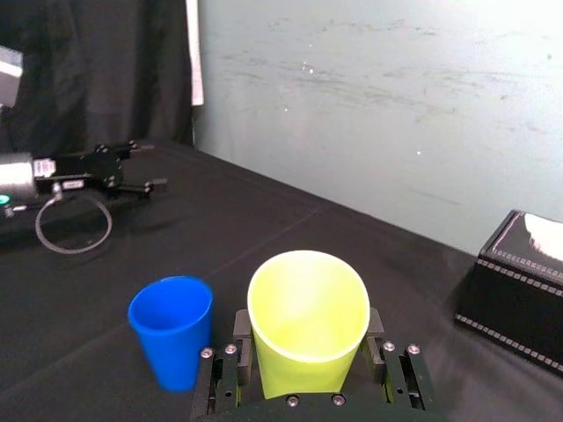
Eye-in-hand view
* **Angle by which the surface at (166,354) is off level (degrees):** 82
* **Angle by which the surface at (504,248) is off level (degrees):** 0
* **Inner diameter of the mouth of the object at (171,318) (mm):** 60
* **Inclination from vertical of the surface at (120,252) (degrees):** 90
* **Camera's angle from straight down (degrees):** 62
